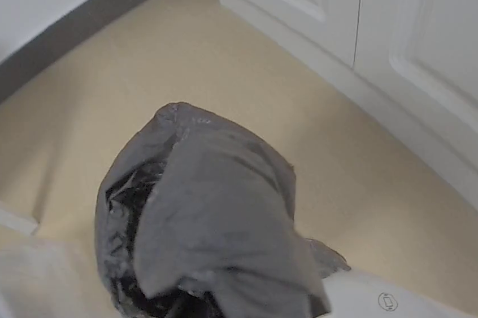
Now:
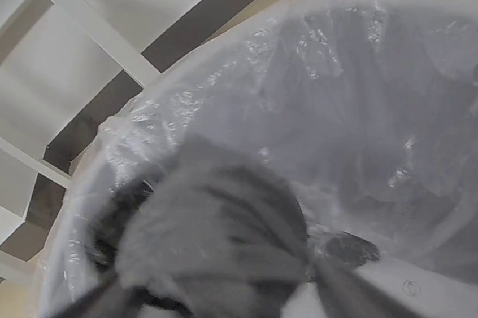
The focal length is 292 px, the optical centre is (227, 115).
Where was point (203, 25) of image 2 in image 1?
[33, 62]
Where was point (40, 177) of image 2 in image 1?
out of view
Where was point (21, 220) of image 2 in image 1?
out of view
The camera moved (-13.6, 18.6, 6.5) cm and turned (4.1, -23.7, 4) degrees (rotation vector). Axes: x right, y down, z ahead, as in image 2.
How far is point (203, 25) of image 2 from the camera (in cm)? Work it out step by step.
Match in image 1: (33, 62)
Lens distortion: too large to triangulate
Depth by eye ≈ 77.5 cm
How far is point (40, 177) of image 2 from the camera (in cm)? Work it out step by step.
Match in image 1: out of view, so can't triangulate
Depth by eye ≈ 71.3 cm
